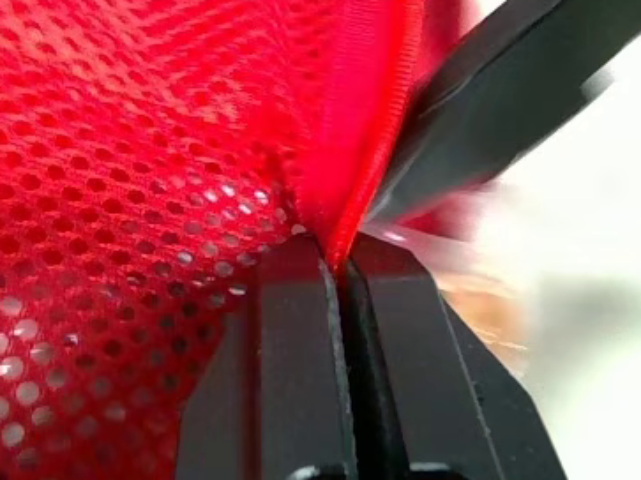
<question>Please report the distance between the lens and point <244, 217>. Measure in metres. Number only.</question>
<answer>0.103</answer>
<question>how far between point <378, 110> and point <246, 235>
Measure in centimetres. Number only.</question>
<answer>2.6</answer>
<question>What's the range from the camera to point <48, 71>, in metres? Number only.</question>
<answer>0.101</answer>
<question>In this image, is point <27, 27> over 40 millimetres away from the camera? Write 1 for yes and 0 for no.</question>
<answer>1</answer>
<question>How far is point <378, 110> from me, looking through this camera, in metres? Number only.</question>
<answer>0.094</answer>
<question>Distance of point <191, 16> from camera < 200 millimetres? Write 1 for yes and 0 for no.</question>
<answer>1</answer>
